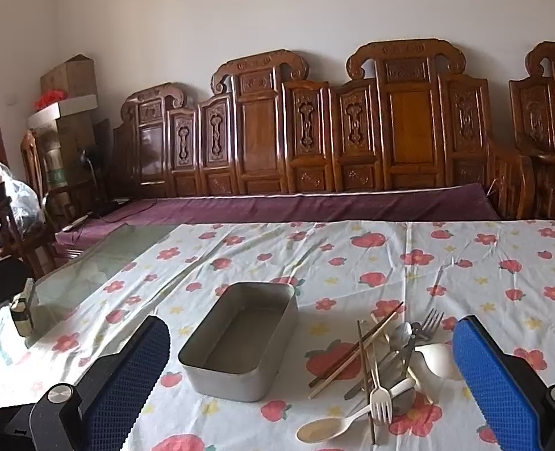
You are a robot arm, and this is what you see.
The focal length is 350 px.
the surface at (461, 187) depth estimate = 127.4 cm
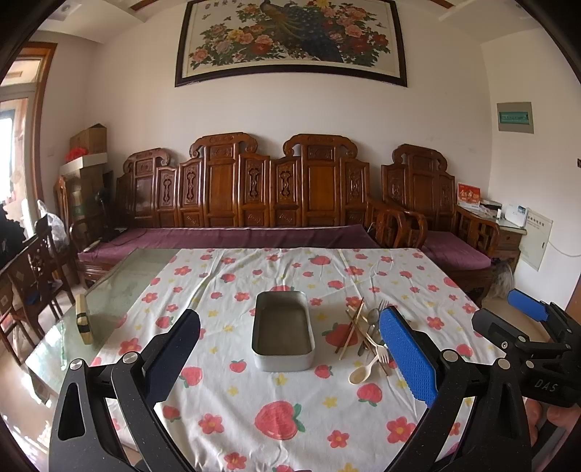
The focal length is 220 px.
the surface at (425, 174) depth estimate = 142.8 cm
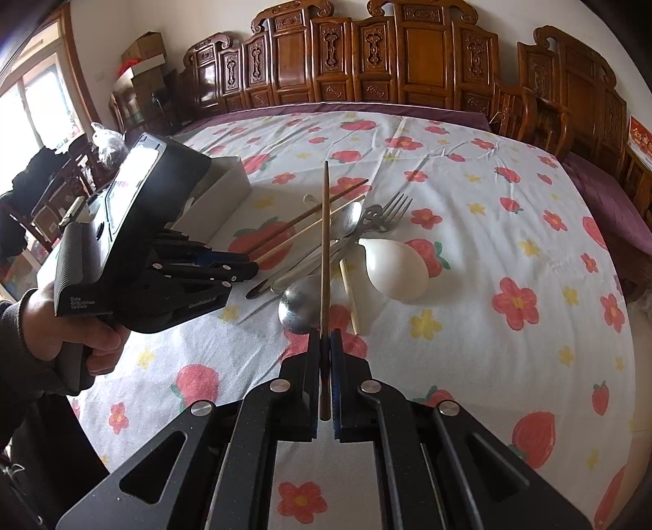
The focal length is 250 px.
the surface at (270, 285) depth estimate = 23.4 cm
